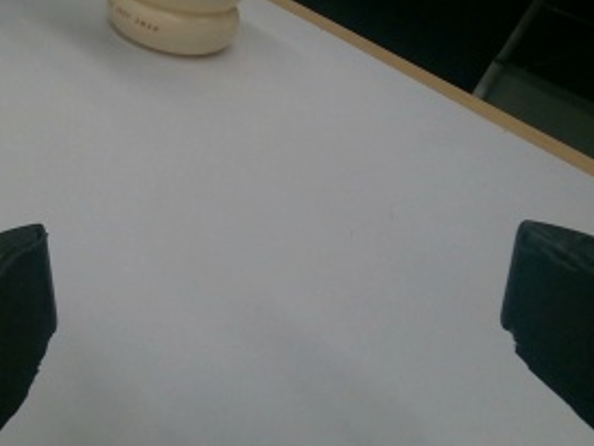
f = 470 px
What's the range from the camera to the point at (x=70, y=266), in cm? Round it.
18
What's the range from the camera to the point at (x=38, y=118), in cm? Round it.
24
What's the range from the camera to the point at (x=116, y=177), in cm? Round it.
23
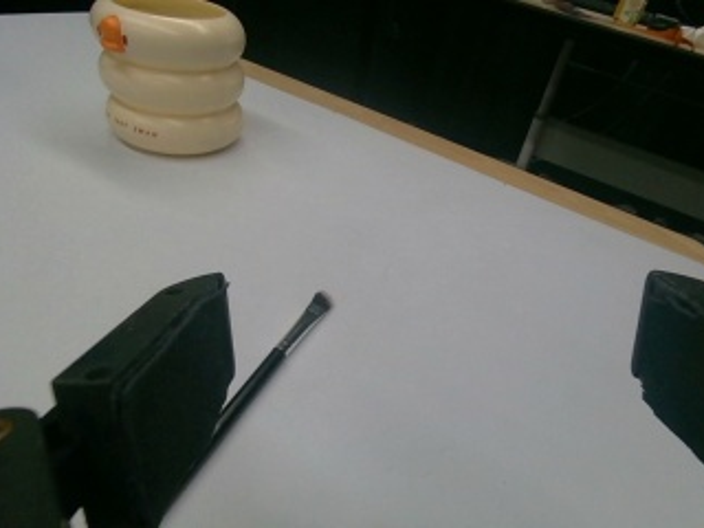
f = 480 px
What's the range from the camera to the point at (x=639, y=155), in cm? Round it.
150
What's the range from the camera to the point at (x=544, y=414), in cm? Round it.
23
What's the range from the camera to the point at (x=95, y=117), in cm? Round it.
41
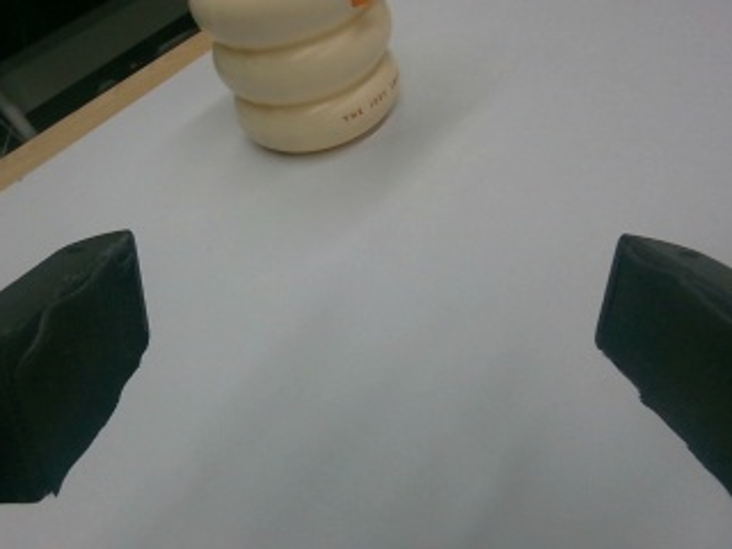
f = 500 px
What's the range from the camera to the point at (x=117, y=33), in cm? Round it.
154
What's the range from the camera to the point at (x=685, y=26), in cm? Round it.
31
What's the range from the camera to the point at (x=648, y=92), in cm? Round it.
28
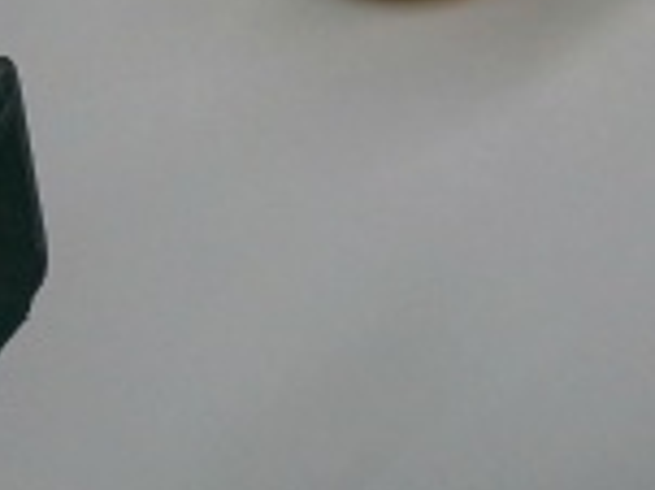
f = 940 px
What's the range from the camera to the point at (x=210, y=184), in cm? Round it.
27
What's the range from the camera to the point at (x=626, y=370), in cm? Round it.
20
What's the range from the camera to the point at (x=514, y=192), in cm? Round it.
24
